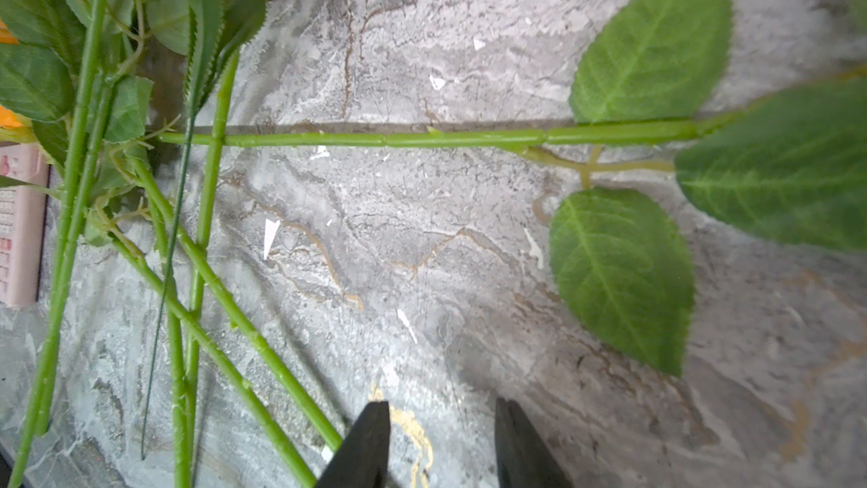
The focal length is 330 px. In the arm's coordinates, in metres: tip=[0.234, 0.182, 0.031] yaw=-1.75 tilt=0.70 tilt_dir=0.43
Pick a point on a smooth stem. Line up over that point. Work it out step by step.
Smooth stem: at (83, 87)
Spot straight below the gripper: (477, 389)
Offset right in the picture ≈ -0.190 m
Offset up in the picture ≈ 0.121 m
Picture right, in the arm's axes = (cos(yaw), sin(yaw)) = (cos(-1.75), sin(-1.75)) = (-0.178, -0.984)
Picture up, in the arm's axes = (-sin(yaw), cos(yaw)) = (0.984, -0.178)
Move = offset right * picture right + offset up * picture up = -0.190 * (-0.178, -0.984) + 0.121 * (0.984, -0.178) = (0.153, 0.165) m
Goal = tip + move = (0.234, 0.182) + (0.153, 0.165) = (0.387, 0.347) m
Distance to move = sqrt(0.153^2 + 0.165^2) = 0.225 m
Lined up before the move (within 0.02 m)? 0.225 >= 0.02, so no
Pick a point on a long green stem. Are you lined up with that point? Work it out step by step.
Long green stem: at (272, 361)
Spot straight below the gripper: (477, 389)
Offset right in the picture ≈ -0.088 m
Offset up in the picture ≈ 0.001 m
Picture right, in the arm's axes = (cos(yaw), sin(yaw)) = (cos(-1.75), sin(-1.75)) = (-0.178, -0.984)
Picture up, in the arm's axes = (-sin(yaw), cos(yaw)) = (0.984, -0.178)
Move = offset right * picture right + offset up * picture up = -0.088 * (-0.178, -0.984) + 0.001 * (0.984, -0.178) = (0.017, 0.086) m
Goal = tip + move = (0.234, 0.182) + (0.017, 0.086) = (0.251, 0.268) m
Distance to move = sqrt(0.017^2 + 0.086^2) = 0.088 m
Lined up (within 0.02 m)? 0.088 >= 0.02, so no
